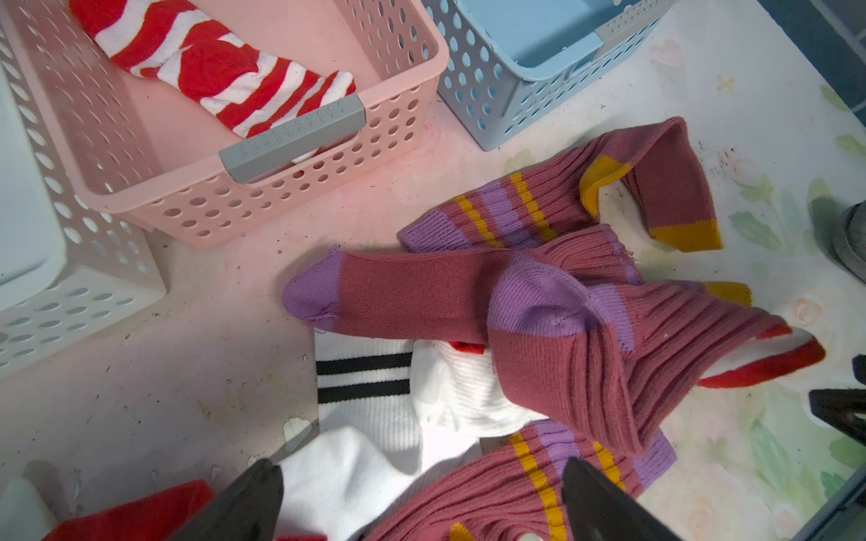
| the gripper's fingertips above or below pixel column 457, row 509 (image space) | above |
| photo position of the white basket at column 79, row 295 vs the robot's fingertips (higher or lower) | higher |
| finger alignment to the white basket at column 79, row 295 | left 183 mm, up 13 mm |
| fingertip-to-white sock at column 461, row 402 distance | 109 mm |
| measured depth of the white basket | 161 mm |
